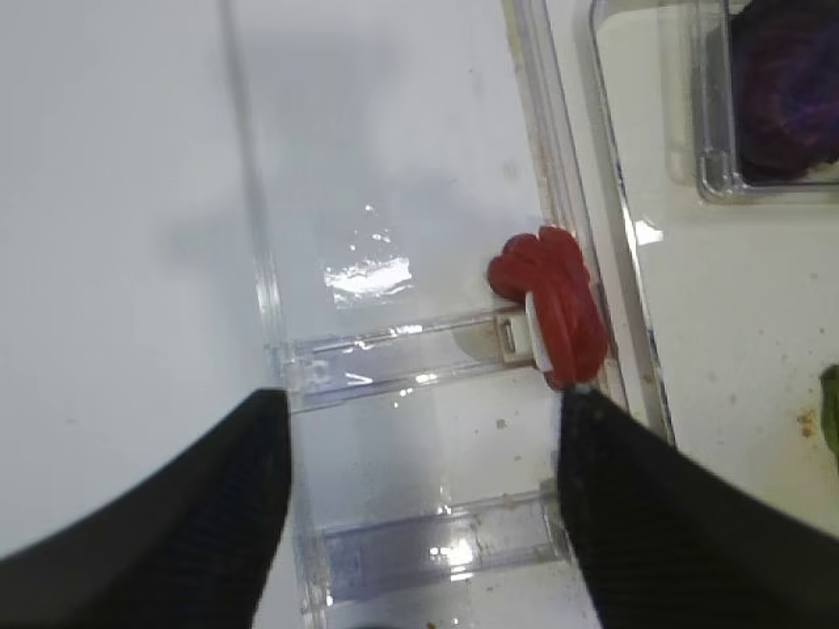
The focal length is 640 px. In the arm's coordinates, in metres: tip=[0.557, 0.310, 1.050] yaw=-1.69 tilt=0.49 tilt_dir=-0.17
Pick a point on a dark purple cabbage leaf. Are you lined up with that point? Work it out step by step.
Dark purple cabbage leaf: at (784, 39)
Going straight down, the gripper lands at: (408, 383)
Error right in the image ≈ 0.196 m
Error up in the image ≈ 0.177 m
Image right, in the arm's axes = (cos(yaw), sin(yaw)) = (cos(-1.69), sin(-1.69)) = (-0.119, -0.993)
Image up, in the arm's axes = (-sin(yaw), cos(yaw)) = (0.993, -0.119)
Move = error right · image right + error up · image up = 0.196 · (-0.119, -0.993) + 0.177 · (0.993, -0.119) = (0.152, -0.216) m
Target = tip + move = (0.557, 0.310) + (0.152, -0.216) = (0.709, 0.094) m
Length of the move = √(0.152² + (-0.216)²) = 0.264 m
Lined up (within 0.02 m)? 0.264 ≥ 0.02, so no
